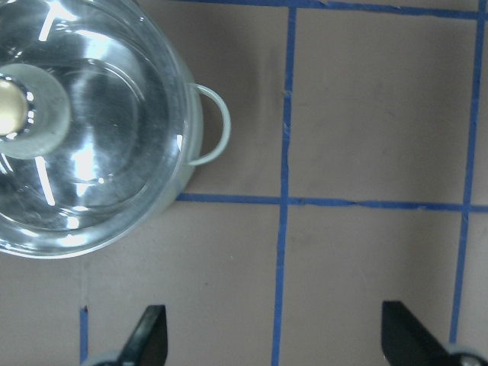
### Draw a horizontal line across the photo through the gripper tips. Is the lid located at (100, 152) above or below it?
above

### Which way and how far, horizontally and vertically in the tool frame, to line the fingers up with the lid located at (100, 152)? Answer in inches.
left: 6.8 in / up: 2.6 in

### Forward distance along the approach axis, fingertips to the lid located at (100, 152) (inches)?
about 9.4 in

